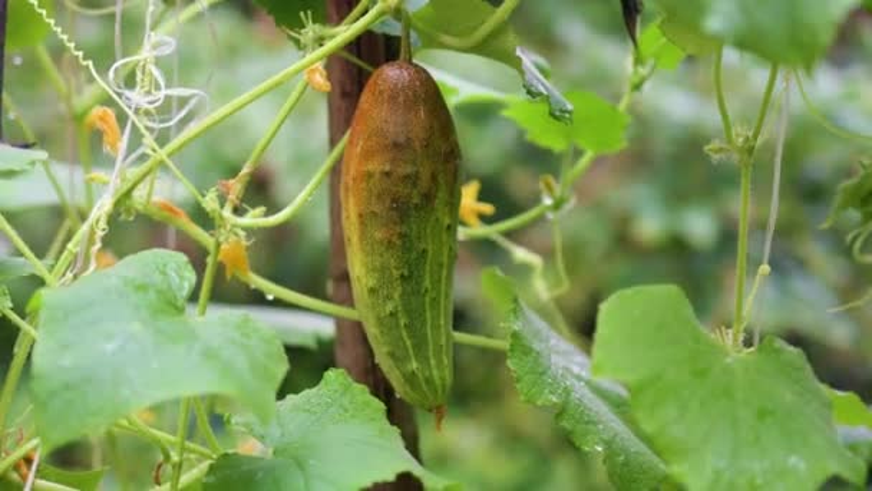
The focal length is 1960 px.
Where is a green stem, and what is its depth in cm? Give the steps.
Pixel: (745, 210)
Endpoints: (733, 342), (773, 63)
Size in the image = sqrt((773 - 733)^2 + (342 - 63)^2) = 282 px
Real size: about 11.3 cm
Distance = focal length * real size / size in the image = 1960 * 11.3 / 282 = 78.5 cm
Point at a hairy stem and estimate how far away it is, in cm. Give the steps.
Pixel: (263, 147)
Endpoints: (224, 210), (304, 81)
Size in the image = sqrt((304 - 224)^2 + (210 - 81)^2) = 152 px
Real size: about 6.3 cm
Distance = focal length * real size / size in the image = 1960 * 6.3 / 152 = 81.2 cm
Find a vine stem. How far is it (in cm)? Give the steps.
Pixel: (297, 295)
Endpoints: (139, 208), (504, 349)
Size in the image = sqrt((504 - 139)^2 + (349 - 208)^2) = 391 px
Real size: about 17.6 cm
Distance = focal length * real size / size in the image = 1960 * 17.6 / 391 = 88.2 cm
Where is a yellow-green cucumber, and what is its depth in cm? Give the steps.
Pixel: (405, 228)
Endpoints: (396, 62), (413, 404)
Size in the image = sqrt((413 - 396)^2 + (404 - 62)^2) = 342 px
Real size: about 14.0 cm
Distance = focal length * real size / size in the image = 1960 * 14.0 / 342 = 80.2 cm
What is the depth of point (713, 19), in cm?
63.1
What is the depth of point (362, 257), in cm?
80.9
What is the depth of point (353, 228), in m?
0.812
